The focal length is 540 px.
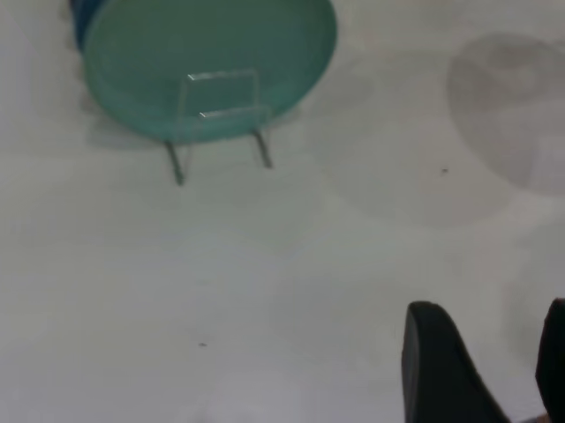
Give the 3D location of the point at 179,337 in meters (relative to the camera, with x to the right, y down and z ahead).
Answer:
(-0.088, 0.097, 0.439)

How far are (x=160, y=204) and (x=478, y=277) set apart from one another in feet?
0.981

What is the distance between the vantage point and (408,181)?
0.534 m

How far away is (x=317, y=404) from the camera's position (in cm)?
43.7

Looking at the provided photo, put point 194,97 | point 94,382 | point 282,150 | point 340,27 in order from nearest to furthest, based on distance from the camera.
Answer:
point 94,382 < point 194,97 < point 282,150 < point 340,27

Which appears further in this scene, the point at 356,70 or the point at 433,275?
the point at 356,70

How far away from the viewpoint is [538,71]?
61.7 cm

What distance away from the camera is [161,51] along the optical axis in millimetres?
415

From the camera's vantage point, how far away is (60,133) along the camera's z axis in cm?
49.1

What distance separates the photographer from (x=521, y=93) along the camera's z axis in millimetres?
601

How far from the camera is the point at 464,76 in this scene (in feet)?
1.964

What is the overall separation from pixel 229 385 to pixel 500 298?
0.259 meters

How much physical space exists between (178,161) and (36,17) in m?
0.208

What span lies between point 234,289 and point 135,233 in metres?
0.098

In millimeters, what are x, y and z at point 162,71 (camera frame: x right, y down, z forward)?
(-100, -117, 434)

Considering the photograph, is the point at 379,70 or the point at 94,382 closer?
the point at 94,382

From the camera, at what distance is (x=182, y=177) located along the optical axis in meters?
0.495

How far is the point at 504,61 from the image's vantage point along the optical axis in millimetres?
616

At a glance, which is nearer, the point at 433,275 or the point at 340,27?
the point at 433,275

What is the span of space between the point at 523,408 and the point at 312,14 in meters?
0.370

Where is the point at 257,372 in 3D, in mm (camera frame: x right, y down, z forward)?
(-25, 125, 439)

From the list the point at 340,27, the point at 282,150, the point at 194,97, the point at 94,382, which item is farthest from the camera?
the point at 340,27

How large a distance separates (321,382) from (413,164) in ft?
0.771
